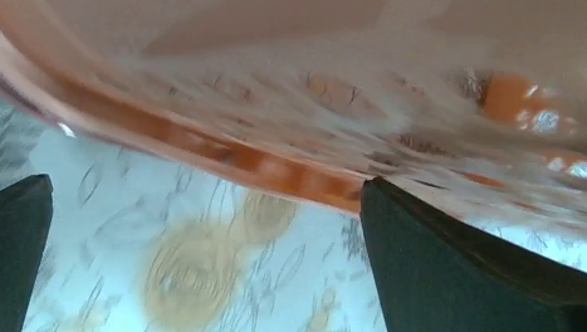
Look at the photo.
viewer distance to the surface at 571,264 - 44 cm
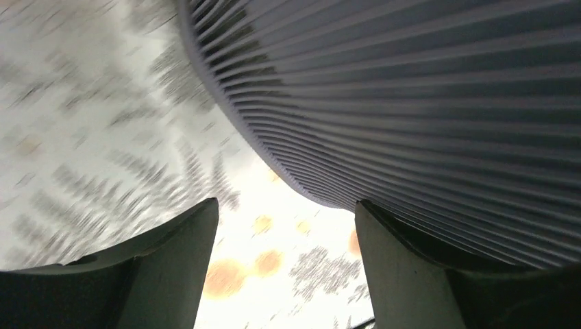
viewer distance to the surface at 377,286 - 11 cm
